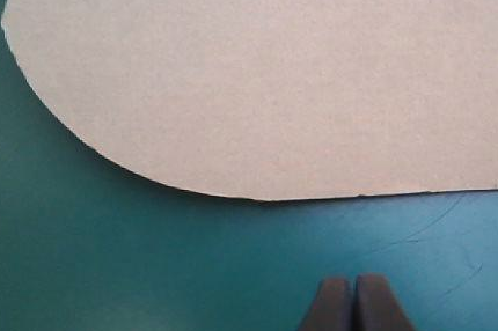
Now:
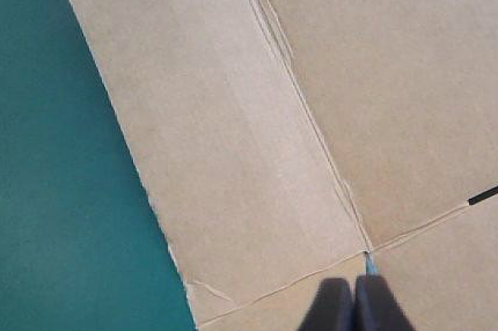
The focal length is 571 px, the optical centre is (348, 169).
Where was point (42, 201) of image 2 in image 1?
out of view
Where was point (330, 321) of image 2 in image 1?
on the gripper
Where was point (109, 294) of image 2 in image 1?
out of view
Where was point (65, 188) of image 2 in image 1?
out of view
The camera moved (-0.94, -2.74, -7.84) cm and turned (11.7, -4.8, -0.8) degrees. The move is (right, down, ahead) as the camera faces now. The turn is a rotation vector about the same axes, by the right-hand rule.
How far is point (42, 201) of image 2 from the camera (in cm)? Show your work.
Match in image 1: out of view, so can't triangulate
Estimated depth ≈ 33.4 cm
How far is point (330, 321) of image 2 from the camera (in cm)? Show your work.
Match in image 1: it moves with the camera, so can't triangulate
Estimated depth ≈ 9.6 cm
